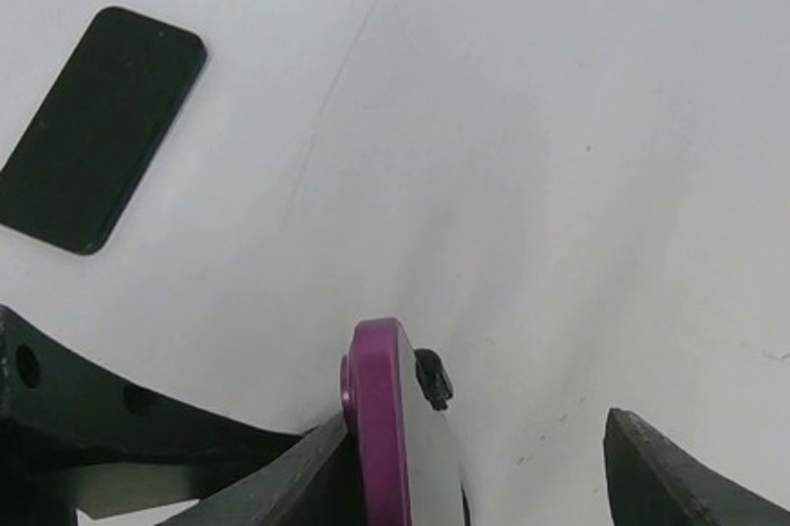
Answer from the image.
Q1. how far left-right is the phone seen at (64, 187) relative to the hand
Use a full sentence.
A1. For the fingers to line up with the phone seen at (64, 187), the hand should shift 24.0 centimetres to the left.

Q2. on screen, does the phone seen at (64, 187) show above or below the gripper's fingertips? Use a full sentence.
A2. In the frame, the phone seen at (64, 187) is above the gripper's fingertips.

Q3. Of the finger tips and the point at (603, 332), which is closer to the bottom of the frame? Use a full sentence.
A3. The finger tips are nearer the bottom of the frame than the point at (603, 332).

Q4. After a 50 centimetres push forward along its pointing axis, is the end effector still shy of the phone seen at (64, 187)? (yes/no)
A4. No

